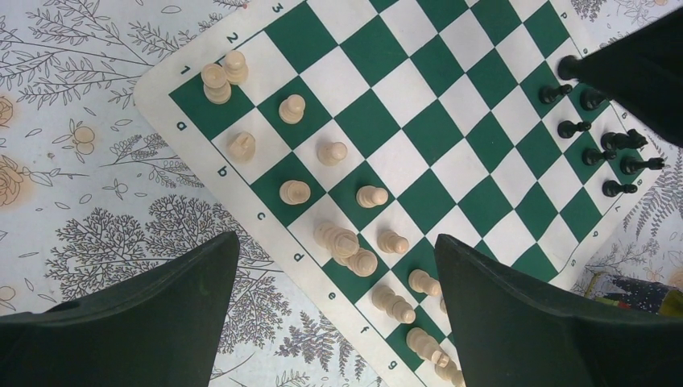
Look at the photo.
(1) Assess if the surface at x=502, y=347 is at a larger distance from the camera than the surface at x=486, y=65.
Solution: nope
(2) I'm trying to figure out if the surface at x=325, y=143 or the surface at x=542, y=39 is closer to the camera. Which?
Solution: surface at x=325, y=143
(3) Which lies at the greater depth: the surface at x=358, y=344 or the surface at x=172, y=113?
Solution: surface at x=358, y=344
